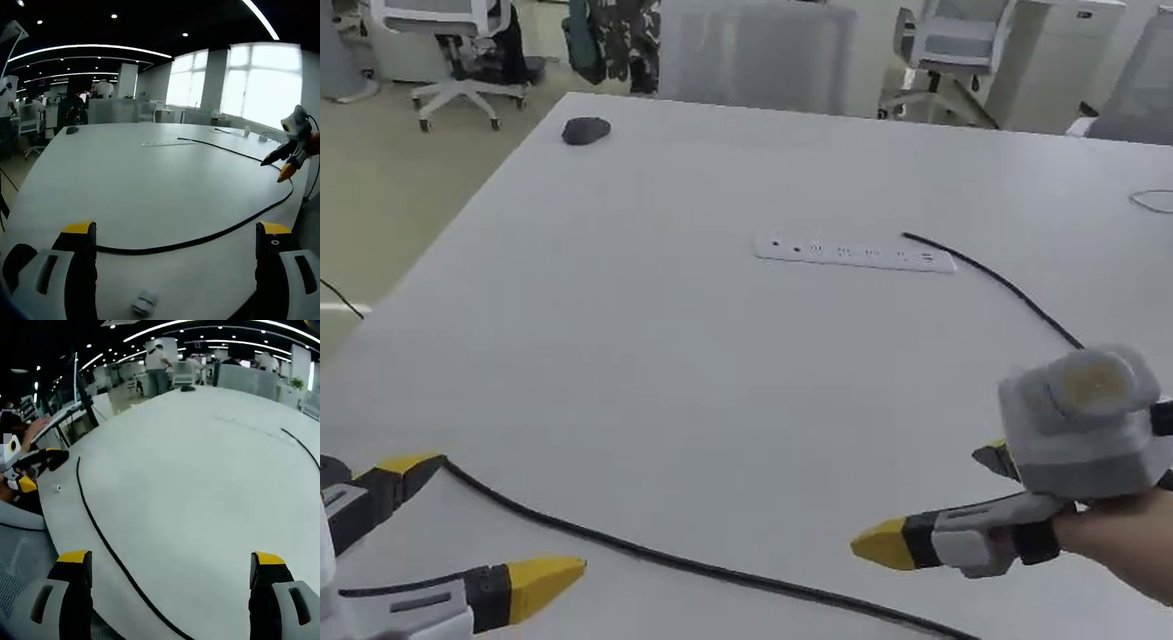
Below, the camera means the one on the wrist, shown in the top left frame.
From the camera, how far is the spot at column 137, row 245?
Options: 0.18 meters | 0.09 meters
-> 0.18 meters
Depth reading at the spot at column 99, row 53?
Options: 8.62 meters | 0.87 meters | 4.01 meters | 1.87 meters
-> 4.01 meters
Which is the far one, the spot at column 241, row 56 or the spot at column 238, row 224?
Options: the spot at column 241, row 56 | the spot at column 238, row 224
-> the spot at column 241, row 56
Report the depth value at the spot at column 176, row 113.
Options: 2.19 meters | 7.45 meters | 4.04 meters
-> 4.04 meters
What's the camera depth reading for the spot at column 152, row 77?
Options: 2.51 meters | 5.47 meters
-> 5.47 meters
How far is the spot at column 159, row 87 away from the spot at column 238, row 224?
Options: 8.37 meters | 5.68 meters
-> 5.68 meters
